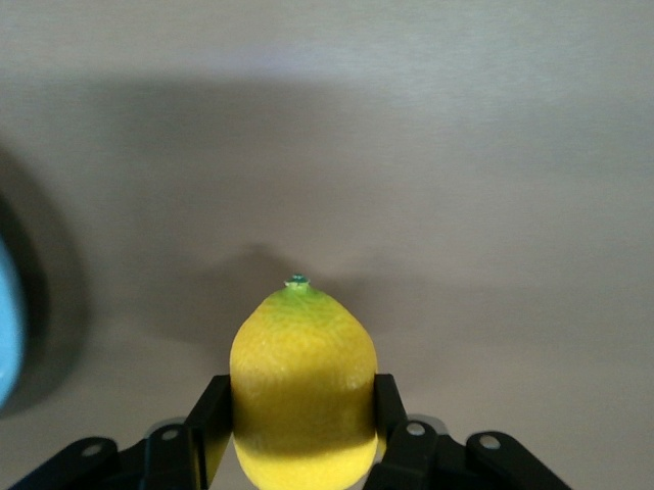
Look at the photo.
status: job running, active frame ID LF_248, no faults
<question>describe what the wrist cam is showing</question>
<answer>A black two-finger gripper has a yellow lemon with a green tip between its fingers over a plain grey surface, with part of a blue object at the left edge.</answer>
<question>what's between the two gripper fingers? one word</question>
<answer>Lemon</answer>
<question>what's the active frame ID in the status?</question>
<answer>LF_248</answer>
<question>Which one is more in the foreground, the lemon at <302, 383> or the spot at pixel <99, 55>?</question>
<answer>the lemon at <302, 383></answer>
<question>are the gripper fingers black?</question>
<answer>Yes, they're black</answer>
<question>If you stretched a string from the spot at pixel <27, 176> straight to the spot at pixel <534, 277>, how long would it be?</question>
<answer>10.1 inches</answer>
